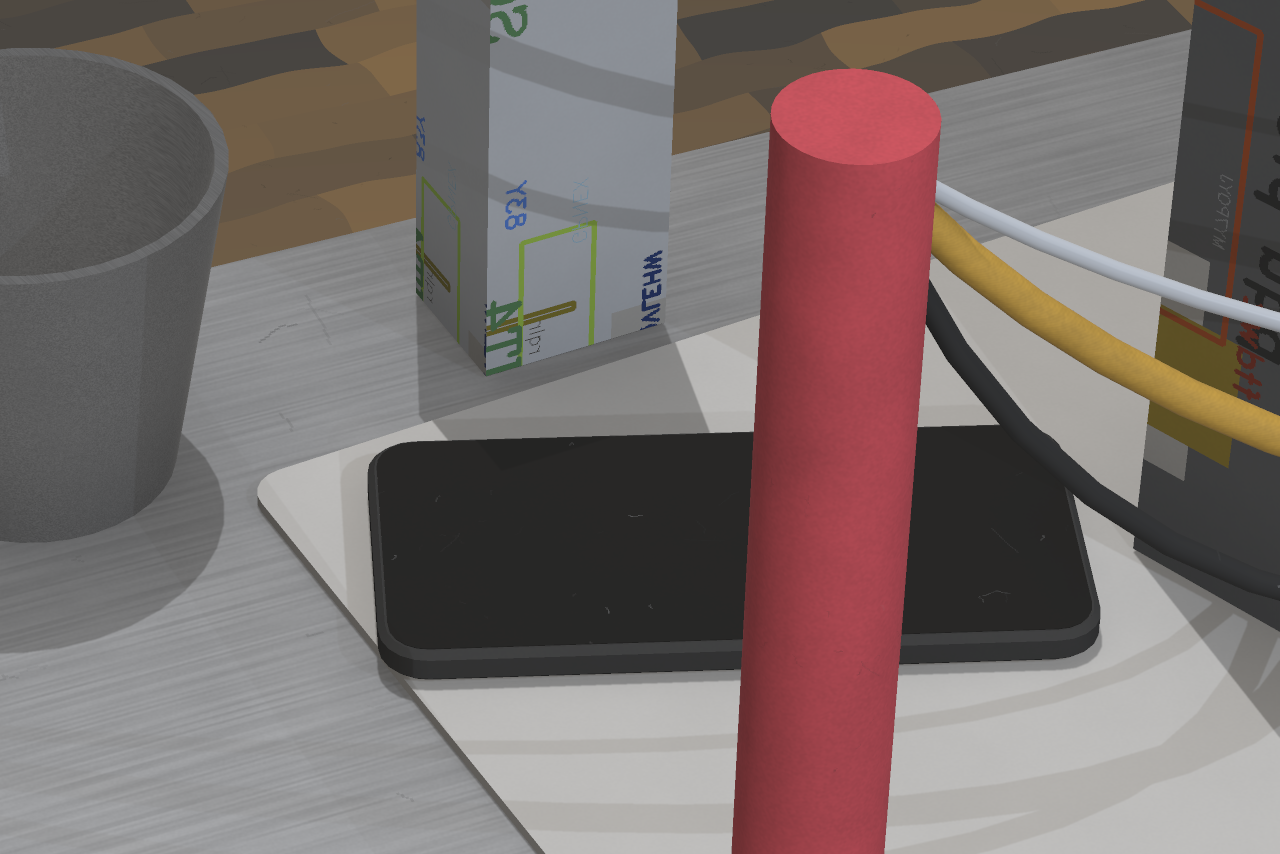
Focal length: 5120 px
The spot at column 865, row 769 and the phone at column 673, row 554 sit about 258 millimetres from each other.
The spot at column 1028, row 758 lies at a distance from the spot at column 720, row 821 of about 69 millimetres.
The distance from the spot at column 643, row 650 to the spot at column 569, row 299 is 119 millimetres.
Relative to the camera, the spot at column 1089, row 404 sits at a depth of 1174 millimetres.
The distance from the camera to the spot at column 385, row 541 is 1115 millimetres.
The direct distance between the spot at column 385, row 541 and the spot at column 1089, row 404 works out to 172 millimetres.
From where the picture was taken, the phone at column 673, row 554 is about 1114 millimetres away.
